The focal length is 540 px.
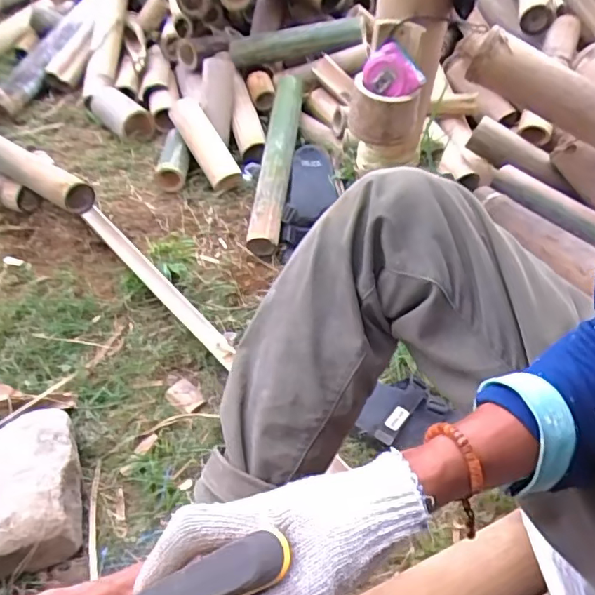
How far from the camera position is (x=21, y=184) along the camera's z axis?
3.170ft

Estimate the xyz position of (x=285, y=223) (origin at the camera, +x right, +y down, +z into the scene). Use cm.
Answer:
(-2.1, -13.2, 96.2)

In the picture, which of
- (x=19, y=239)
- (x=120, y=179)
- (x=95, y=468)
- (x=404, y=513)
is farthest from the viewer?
(x=120, y=179)

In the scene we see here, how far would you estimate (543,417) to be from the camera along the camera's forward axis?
341mm

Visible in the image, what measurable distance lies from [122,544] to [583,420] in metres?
0.578

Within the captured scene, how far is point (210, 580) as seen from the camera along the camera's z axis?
286mm

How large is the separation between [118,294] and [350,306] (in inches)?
21.68

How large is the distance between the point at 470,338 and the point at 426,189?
5.13 inches

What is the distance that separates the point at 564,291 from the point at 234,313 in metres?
0.542

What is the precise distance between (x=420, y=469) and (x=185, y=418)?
52.7 centimetres

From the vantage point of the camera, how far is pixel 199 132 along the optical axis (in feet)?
3.702

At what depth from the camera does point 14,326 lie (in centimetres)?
85.3

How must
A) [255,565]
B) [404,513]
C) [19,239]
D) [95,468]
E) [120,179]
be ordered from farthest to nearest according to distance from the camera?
[120,179]
[19,239]
[95,468]
[404,513]
[255,565]

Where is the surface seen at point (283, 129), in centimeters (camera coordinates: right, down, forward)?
(-2.8, -34.2, 109.8)

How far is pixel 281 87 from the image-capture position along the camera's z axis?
1167mm

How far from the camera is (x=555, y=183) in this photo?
0.946 meters

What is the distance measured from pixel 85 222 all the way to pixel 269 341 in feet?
2.023

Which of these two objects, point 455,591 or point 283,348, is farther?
point 455,591

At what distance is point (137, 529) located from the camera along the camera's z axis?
0.703 m

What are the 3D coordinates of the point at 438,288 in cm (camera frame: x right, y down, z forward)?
(11.4, -0.7, 43.6)

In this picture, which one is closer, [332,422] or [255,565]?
[255,565]

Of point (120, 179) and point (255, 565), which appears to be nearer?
point (255, 565)

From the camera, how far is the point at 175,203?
1.041m
